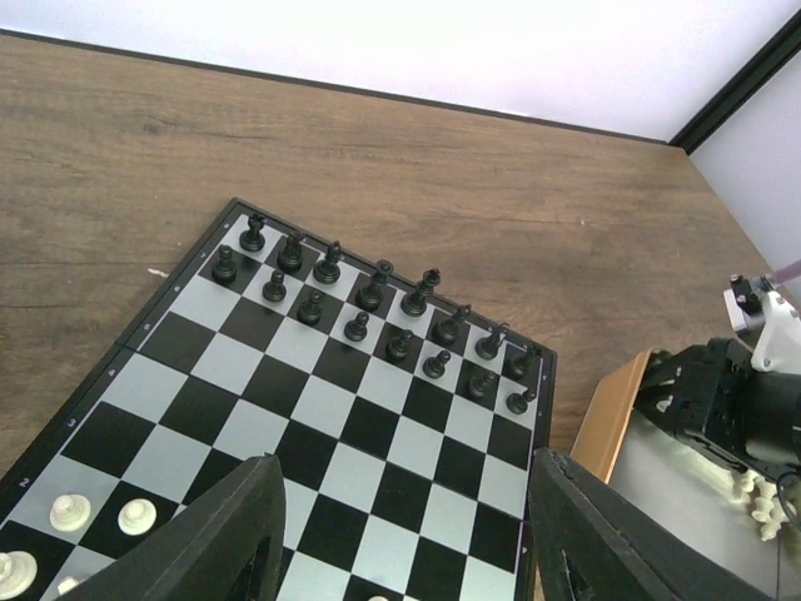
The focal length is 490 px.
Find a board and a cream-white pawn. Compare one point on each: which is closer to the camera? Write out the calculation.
Board: pixel (407, 481), depth ≈ 29.4 cm
Cream-white pawn: pixel (138, 516), depth ≈ 22.9 cm
Comparison: 22.9 < 29.4
Answer: cream-white pawn
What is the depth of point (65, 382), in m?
0.27
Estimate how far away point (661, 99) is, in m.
0.71
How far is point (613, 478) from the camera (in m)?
0.37
